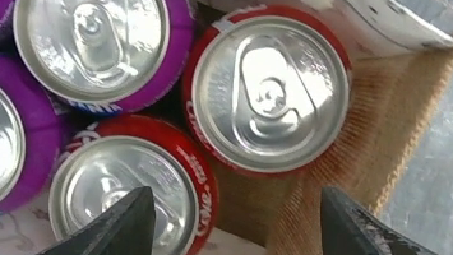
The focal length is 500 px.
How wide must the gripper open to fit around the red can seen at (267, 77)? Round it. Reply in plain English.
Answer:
A grasp on the red can seen at (267, 77) requires a jaw opening of about 6 centimetres.
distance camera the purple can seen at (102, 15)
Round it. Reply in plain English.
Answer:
The purple can seen at (102, 15) appears at a camera distance of 17 centimetres.
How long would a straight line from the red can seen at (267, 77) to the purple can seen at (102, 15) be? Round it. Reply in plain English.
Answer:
A straight line from the red can seen at (267, 77) to the purple can seen at (102, 15) would be 6 centimetres long.
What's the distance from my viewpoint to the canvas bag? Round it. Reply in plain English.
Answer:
The estimated depth of the canvas bag from the camera is 16 centimetres.
